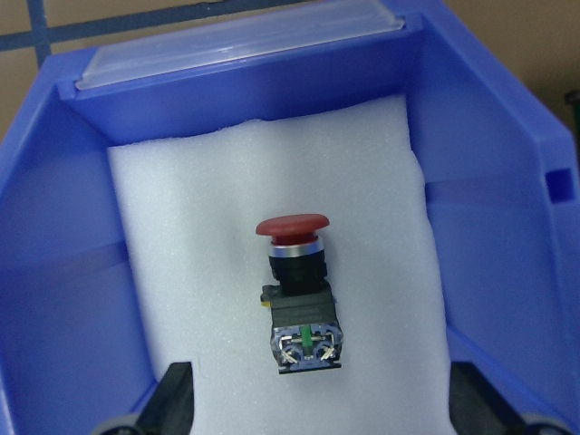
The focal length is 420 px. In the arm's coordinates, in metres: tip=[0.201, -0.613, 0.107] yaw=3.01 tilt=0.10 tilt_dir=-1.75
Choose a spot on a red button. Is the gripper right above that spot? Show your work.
Red button: pixel (294, 228)
Going straight down, the gripper lands at: (317, 331)
Gap right in the picture ≈ -0.010 m
Gap up in the picture ≈ 0.052 m
Picture right, in the arm's axes = (cos(yaw), sin(yaw)) = (cos(3.01), sin(3.01)) = (-0.991, 0.131)
Picture up, in the arm's axes = (-sin(yaw), cos(yaw)) = (-0.131, -0.991)
Move = gap right × picture right + gap up × picture up = -0.010 × (-0.991, 0.131) + 0.052 × (-0.131, -0.991) = (0.003, -0.053) m
Target = tip + move = (0.201, -0.613) + (0.003, -0.053) = (0.204, -0.666) m
Length of the move = √(0.003² + (-0.053)²) = 0.053 m
Lined up (within 0.02 m)? 0.053 ≥ 0.02, so no
